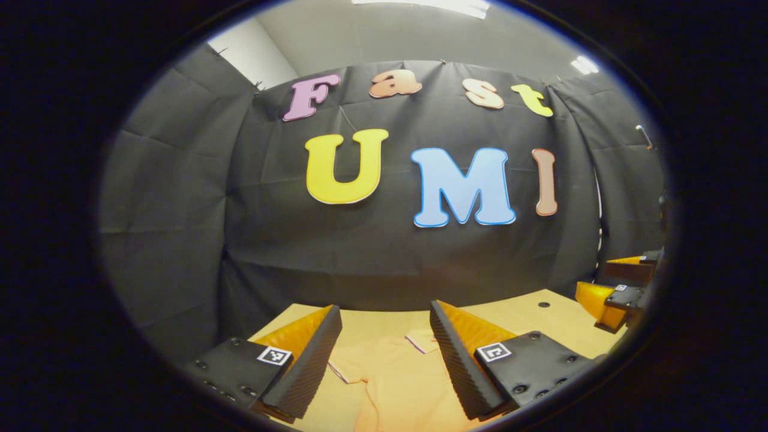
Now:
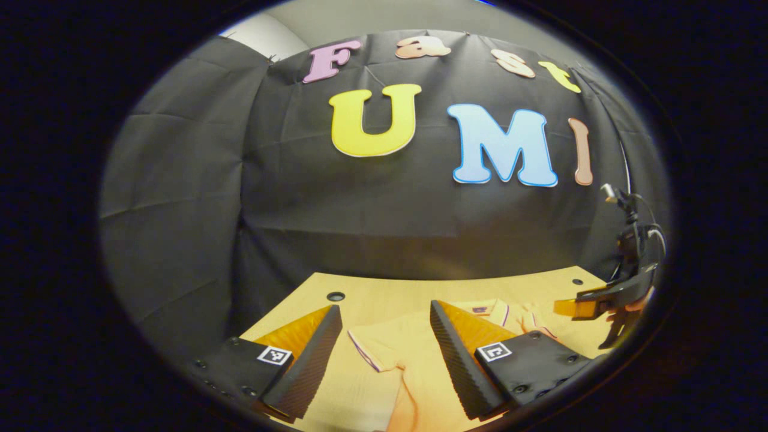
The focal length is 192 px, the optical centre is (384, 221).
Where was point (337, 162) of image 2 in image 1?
[311, 206]
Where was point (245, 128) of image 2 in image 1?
[229, 162]
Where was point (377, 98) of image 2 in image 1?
[347, 144]
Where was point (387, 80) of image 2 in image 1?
[359, 124]
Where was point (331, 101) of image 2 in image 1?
[307, 144]
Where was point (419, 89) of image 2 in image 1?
[386, 134]
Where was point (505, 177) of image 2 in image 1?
[462, 220]
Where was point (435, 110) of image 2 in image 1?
[401, 155]
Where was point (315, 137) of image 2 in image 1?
[292, 181]
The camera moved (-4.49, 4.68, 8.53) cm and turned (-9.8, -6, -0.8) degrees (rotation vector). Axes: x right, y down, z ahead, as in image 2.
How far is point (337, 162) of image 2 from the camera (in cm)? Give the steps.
Same point in image 1: (311, 206)
Lens distortion: too large to triangulate
Estimated depth ≈ 65.9 cm
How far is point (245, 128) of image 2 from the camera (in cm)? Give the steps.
Same point in image 1: (229, 162)
Lens distortion: too large to triangulate
Estimated depth ≈ 73.5 cm
